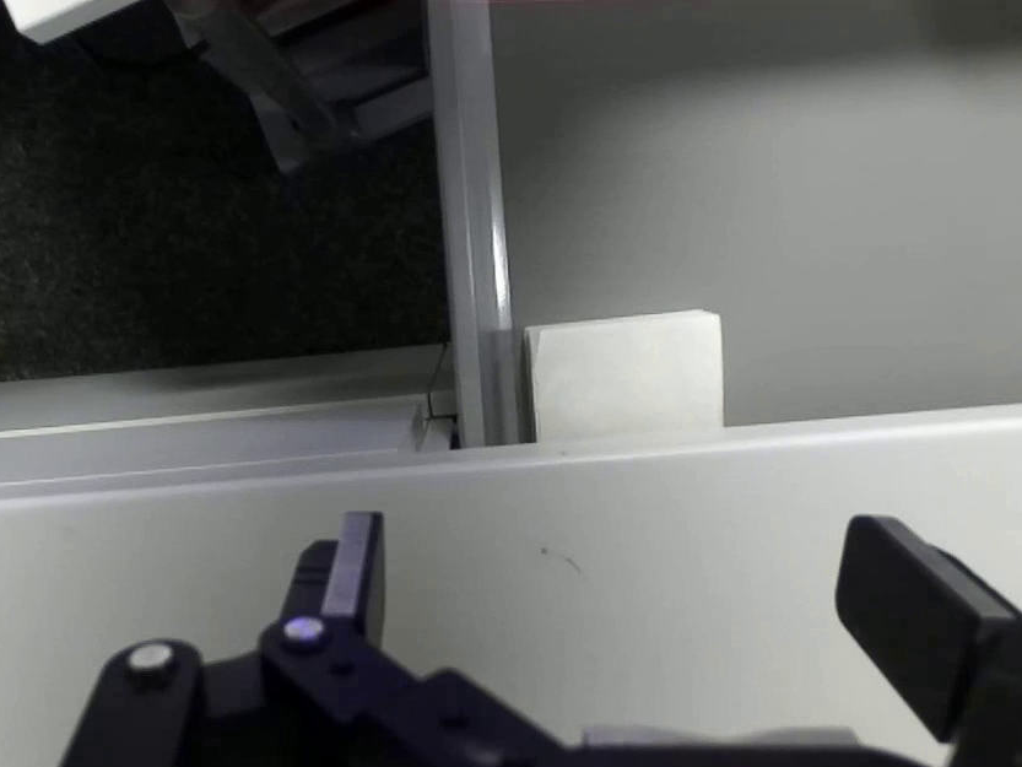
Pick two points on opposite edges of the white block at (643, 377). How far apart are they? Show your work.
Physical size ~ 11.1 cm
Edges: (527, 388), (722, 371)
Size in pixels = sqrt((722 - 527)**2 + (388 - 371)**2) = 196 px
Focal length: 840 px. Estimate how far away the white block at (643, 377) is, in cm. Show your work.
Distance from the camera = focal length * physical size / size in pixels = 840 * 11.1 / 196 = 47.6 cm
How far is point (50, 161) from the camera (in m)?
1.224
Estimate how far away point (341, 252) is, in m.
1.229
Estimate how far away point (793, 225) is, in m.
0.487
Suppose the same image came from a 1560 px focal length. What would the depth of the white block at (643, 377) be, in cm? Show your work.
Distance from the camera = focal length * physical size / size in pixels = 1560 * 11.1 / 196 = 88.3 cm
